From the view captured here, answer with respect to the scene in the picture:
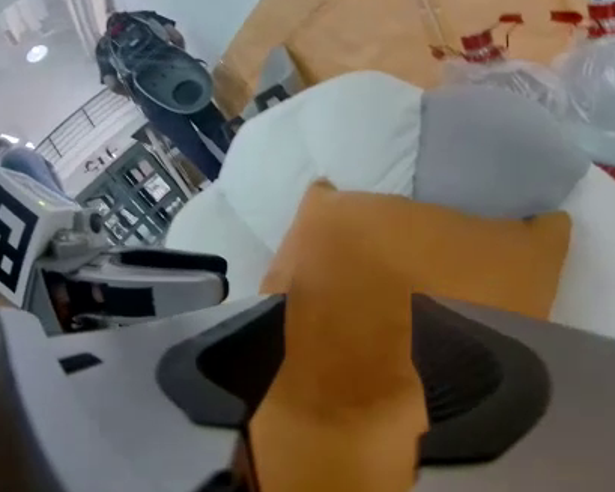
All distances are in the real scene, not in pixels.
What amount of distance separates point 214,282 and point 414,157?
31.9cm

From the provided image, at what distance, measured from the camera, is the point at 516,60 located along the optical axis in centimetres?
20.0

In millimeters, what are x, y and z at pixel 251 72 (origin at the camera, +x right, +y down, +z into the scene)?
(-341, -910, 1000)

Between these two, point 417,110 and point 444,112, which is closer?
point 444,112

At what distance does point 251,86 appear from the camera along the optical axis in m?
1.093

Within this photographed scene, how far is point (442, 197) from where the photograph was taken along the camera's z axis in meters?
0.279

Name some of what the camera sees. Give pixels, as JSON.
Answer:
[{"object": "cushion", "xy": [415, 259]}]

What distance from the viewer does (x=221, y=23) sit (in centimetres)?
85.6

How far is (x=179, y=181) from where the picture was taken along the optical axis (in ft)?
5.663

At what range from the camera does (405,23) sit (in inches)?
15.67

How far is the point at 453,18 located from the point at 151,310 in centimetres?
78.1

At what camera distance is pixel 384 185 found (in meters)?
0.336

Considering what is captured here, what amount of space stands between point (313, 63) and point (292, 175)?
0.670 metres

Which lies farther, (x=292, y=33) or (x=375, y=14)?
(x=292, y=33)

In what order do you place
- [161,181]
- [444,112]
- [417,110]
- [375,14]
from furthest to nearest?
1. [161,181]
2. [375,14]
3. [417,110]
4. [444,112]

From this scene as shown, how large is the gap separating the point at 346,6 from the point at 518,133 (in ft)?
2.260

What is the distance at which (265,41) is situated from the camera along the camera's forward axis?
0.765 meters

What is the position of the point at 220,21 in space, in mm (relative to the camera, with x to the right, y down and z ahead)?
(-556, -1187, 854)
